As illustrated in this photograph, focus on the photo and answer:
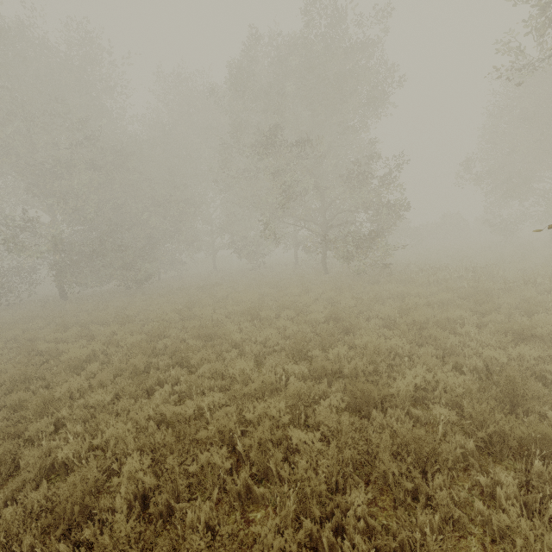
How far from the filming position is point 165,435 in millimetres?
4590

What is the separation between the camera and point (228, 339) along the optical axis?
836 centimetres

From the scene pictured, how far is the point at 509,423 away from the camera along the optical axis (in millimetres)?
3664

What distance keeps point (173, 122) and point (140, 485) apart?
27.0 metres

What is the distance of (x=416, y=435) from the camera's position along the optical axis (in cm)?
329

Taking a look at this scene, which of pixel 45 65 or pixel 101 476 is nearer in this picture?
pixel 101 476

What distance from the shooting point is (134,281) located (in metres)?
19.6

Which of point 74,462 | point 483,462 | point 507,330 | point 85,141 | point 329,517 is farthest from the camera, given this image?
point 85,141

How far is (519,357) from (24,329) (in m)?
17.2

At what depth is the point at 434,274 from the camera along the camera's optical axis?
40.6 ft

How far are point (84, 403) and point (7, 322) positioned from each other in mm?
14363

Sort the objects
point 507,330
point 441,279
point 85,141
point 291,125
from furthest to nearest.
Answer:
point 291,125
point 85,141
point 441,279
point 507,330

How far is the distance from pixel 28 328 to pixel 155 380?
1232 cm

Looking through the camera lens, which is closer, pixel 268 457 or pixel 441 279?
pixel 268 457

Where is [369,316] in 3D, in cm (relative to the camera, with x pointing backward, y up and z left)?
(-950, -138, -322)

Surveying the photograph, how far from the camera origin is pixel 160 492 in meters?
3.43

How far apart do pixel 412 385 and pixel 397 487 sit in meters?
1.86

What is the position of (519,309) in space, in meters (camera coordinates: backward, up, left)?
(-7.93, -0.95, -7.00)

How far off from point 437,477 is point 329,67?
58.0ft

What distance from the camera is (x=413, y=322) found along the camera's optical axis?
8.06 m

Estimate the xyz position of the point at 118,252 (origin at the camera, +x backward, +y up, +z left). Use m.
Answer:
(-19.52, 1.68, 11.13)

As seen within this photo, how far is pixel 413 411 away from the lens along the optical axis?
430cm

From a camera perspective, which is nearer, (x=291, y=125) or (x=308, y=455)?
(x=308, y=455)
